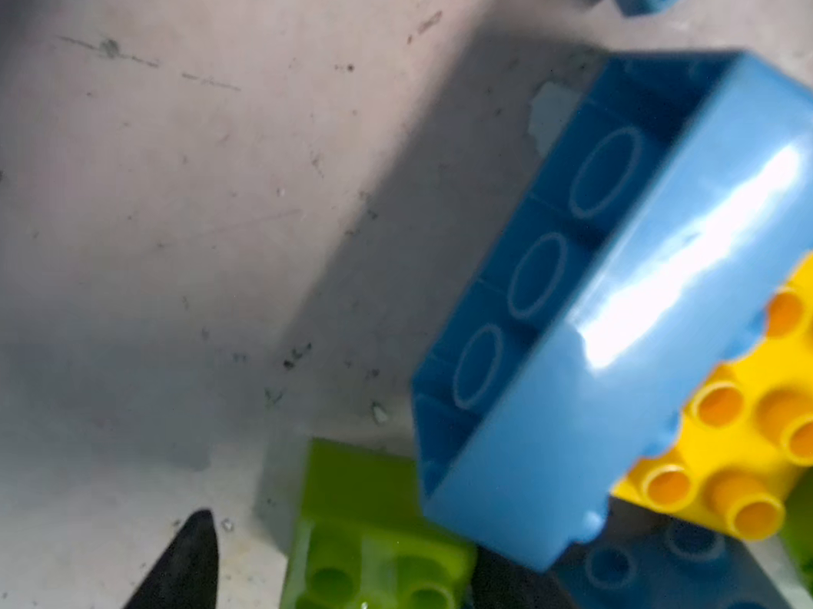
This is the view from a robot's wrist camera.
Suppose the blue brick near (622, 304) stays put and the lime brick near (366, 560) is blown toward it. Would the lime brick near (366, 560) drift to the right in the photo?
yes
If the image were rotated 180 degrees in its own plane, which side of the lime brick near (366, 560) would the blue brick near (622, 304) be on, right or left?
left
